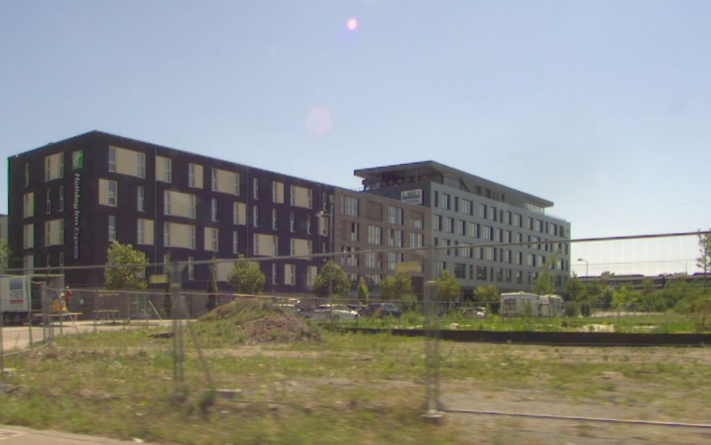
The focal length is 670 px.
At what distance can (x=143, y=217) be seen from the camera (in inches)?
2423

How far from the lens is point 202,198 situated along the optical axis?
223 ft

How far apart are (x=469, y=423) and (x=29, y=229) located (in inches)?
2552

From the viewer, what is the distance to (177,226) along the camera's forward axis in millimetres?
64976

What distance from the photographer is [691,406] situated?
10622 millimetres

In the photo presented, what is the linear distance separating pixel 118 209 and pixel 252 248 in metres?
18.1

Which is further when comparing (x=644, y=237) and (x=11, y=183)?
(x=11, y=183)

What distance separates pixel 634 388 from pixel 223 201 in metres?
60.6

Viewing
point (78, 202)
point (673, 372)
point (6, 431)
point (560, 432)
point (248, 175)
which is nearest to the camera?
point (6, 431)

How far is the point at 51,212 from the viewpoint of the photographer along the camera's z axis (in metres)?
61.3

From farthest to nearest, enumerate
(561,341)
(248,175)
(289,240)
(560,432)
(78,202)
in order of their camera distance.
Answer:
1. (289,240)
2. (248,175)
3. (78,202)
4. (561,341)
5. (560,432)

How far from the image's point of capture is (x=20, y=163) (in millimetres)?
65366

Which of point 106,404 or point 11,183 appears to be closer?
point 106,404

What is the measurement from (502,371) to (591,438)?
7.79 m

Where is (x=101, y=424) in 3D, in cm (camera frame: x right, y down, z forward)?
(-273, 207, 678)

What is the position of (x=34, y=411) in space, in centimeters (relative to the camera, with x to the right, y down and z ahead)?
(-371, 207, 720)

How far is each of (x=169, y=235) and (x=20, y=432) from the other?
59.6 meters

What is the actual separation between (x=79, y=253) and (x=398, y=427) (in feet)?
187

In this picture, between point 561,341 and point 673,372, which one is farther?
point 561,341

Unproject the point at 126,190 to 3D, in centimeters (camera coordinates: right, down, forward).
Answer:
(-2094, -298, 6017)

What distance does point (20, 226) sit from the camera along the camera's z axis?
64620 mm

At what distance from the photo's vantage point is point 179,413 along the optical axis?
7.13 metres

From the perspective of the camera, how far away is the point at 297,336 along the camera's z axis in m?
25.3
